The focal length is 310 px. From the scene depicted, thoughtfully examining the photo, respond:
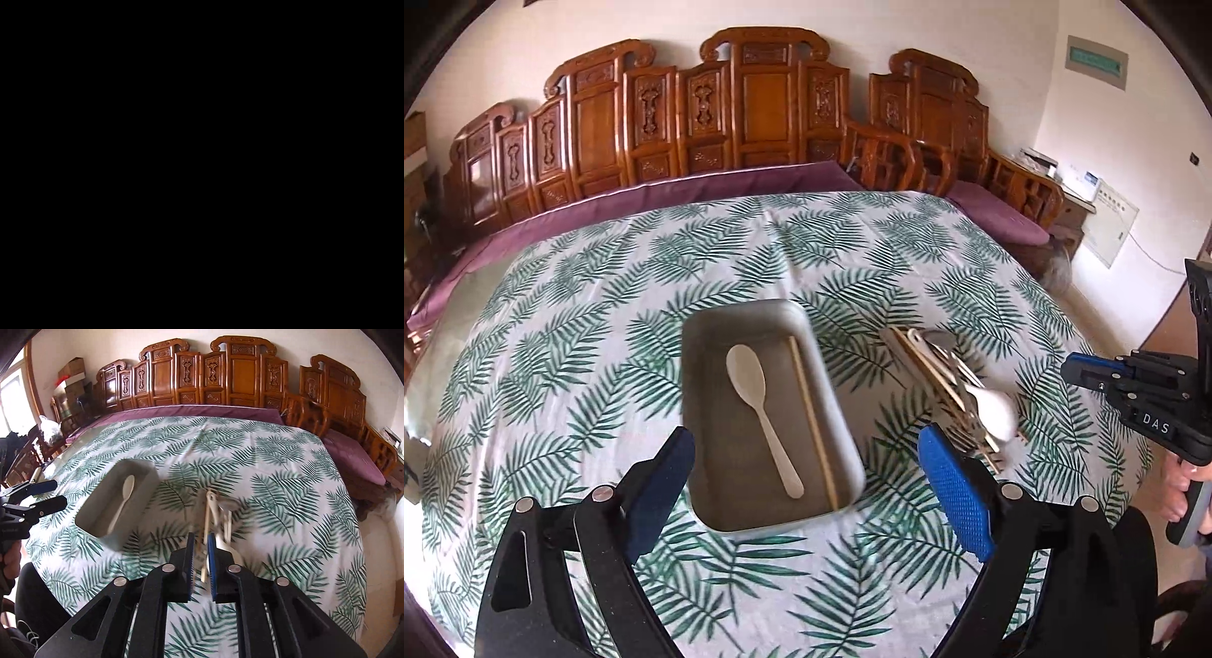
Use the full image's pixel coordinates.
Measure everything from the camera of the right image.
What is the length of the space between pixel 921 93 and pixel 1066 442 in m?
1.484

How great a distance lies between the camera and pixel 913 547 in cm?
20.6

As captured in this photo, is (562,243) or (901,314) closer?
(901,314)

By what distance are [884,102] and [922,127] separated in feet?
0.722

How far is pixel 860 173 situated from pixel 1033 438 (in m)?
1.049

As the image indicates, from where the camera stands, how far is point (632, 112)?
81.4 centimetres

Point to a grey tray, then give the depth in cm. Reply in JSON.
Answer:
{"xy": [708, 345], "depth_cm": 31.2}

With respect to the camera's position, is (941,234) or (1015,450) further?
(941,234)

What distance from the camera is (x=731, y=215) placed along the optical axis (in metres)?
0.548

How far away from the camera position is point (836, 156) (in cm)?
114.1

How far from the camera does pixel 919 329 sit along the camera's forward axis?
0.375 metres

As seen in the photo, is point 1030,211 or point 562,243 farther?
point 1030,211

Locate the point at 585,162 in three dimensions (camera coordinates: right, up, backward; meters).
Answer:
(-0.907, 0.742, -0.862)

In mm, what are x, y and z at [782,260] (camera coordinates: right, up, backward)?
(-36, 124, -447)

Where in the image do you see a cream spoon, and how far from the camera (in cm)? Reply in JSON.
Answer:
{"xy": [758, 400], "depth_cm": 28.6}

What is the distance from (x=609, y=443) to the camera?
24.3 centimetres

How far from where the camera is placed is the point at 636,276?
1.348 ft

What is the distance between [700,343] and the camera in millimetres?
304

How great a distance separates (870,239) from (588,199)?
44.42 inches
